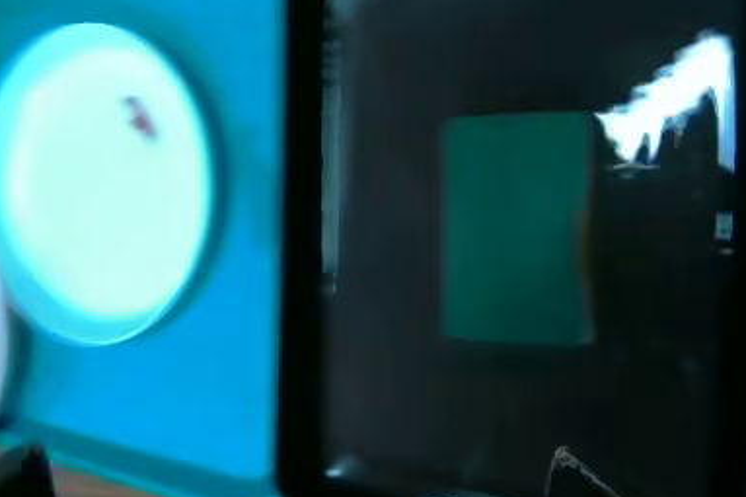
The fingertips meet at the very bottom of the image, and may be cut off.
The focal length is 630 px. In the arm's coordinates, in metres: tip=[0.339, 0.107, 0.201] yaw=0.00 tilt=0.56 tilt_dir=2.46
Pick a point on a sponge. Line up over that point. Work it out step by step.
Sponge: pixel (517, 232)
Going straight down, the gripper lands at: (496, 298)
Offset right in the picture ~ 0.007 m
Offset up in the picture ~ 0.027 m
Picture right, in the arm's axes = (cos(yaw), sin(yaw)) = (cos(0.00), sin(0.00)) = (1.000, 0.000)
Picture up, in the arm's axes = (-sin(yaw), cos(yaw)) = (0.000, 1.000)
Move = offset right * picture right + offset up * picture up = 0.007 * (1.000, 0.000) + 0.027 * (0.000, 1.000) = (0.007, 0.027) m
Goal = tip + move = (0.339, 0.107) + (0.007, 0.027) = (0.346, 0.134) m
Distance to move = sqrt(0.007**2 + 0.027**2) = 0.028 m
Lined up before moving (within 0.02 m)? 0.028 >= 0.02, so no
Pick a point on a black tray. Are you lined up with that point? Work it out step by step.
Black tray: pixel (312, 191)
Going straight down, the gripper lands at: (496, 298)
Offset right in the picture ~ -0.091 m
Offset up in the picture ~ 0.043 m
Picture right, in the arm's axes = (cos(yaw), sin(yaw)) = (cos(0.00), sin(0.00)) = (1.000, 0.000)
Picture up, in the arm's axes = (-sin(yaw), cos(yaw)) = (0.000, 1.000)
Move = offset right * picture right + offset up * picture up = -0.091 * (1.000, 0.000) + 0.043 * (0.000, 1.000) = (-0.091, 0.043) m
Goal = tip + move = (0.339, 0.107) + (-0.091, 0.043) = (0.248, 0.150) m
Distance to move = sqrt((-0.091)**2 + 0.043**2) = 0.101 m
Lined up (within 0.02 m)? 0.101 >= 0.02, so no
